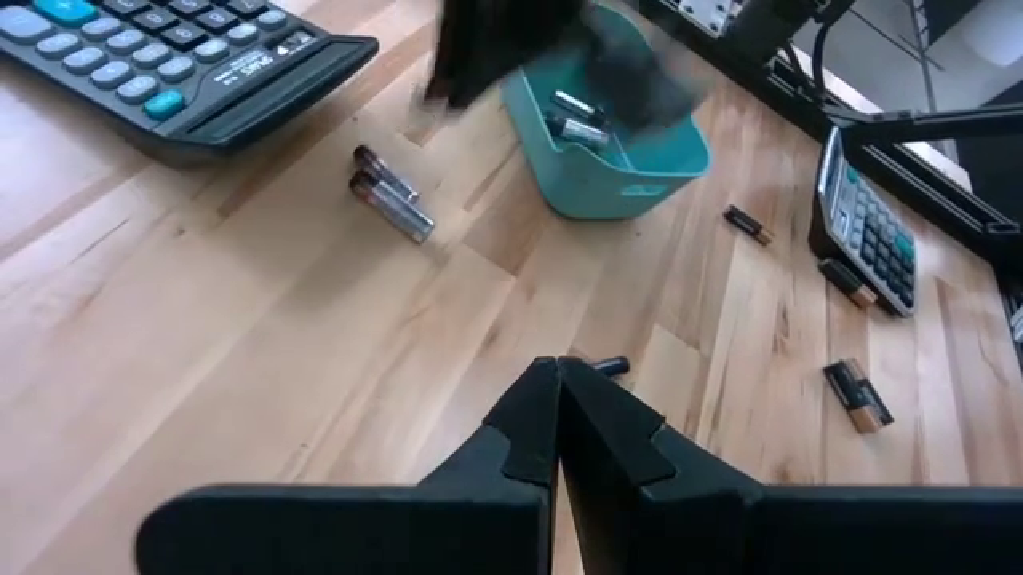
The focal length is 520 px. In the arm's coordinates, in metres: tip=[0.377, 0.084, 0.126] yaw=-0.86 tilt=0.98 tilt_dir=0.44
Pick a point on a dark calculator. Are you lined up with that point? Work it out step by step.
Dark calculator: at (178, 63)
Going straight down, the gripper lands at: (419, 505)
Error right in the picture ≈ -0.144 m
Error up in the picture ≈ 0.178 m
Picture right, in the arm's axes = (cos(yaw), sin(yaw)) = (cos(-0.86), sin(-0.86)) = (0.652, -0.758)
Picture up, in the arm's axes = (-sin(yaw), cos(yaw)) = (0.758, 0.652)
Move = error right * picture right + error up * picture up = -0.144 * (0.652, -0.758) + 0.178 * (0.758, 0.652) = (0.041, 0.225) m
Goal = tip + move = (0.377, 0.084) + (0.041, 0.225) = (0.418, 0.309) m
Length of the move = sqrt(0.041^2 + 0.225^2) = 0.229 m
Lined up (within 0.02 m)? 0.229 >= 0.02, so no
